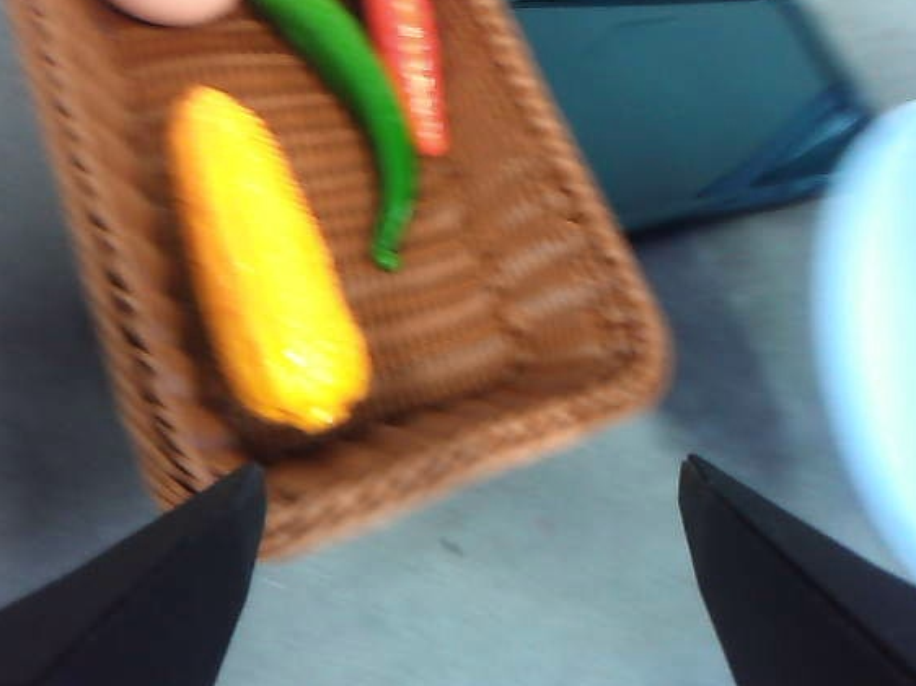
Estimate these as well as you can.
Input: Counting pixel columns from the left edge, does the corn come before the middle column?
A: no
B: yes
Output: B: yes
Input: If you stood in front of the camera looking at it, would the corn be on your left?
A: no
B: yes
Output: A: no
